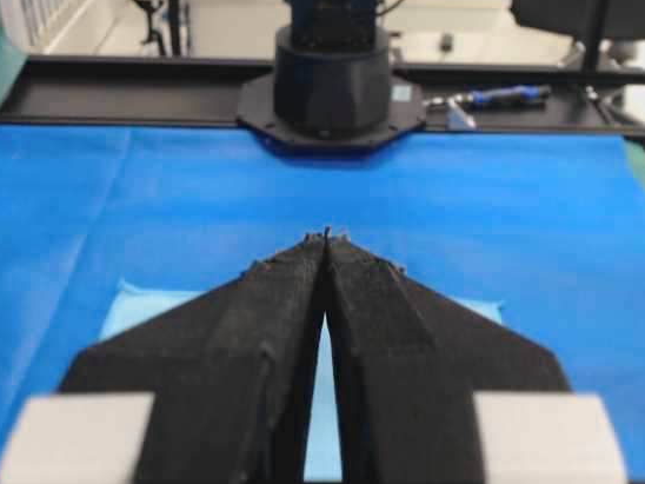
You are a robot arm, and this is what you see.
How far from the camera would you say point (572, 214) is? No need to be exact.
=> Somewhere near 70cm.
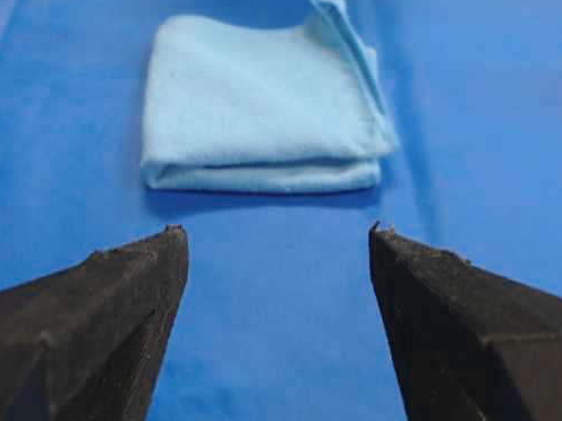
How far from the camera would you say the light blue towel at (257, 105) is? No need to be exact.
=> Somewhere near 45cm.
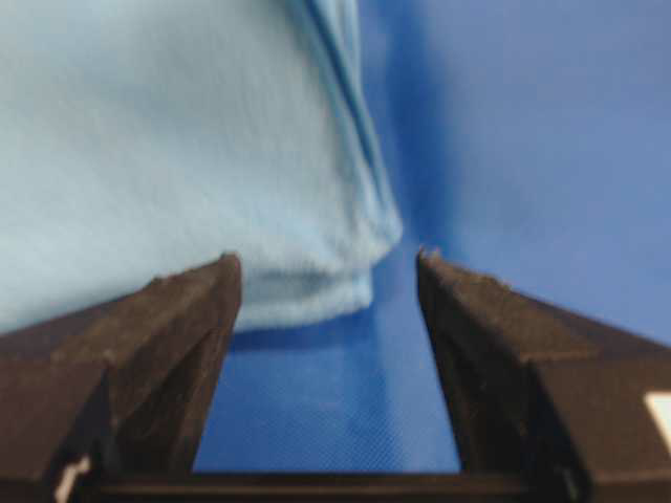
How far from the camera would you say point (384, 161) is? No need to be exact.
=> Somewhere near 24cm.
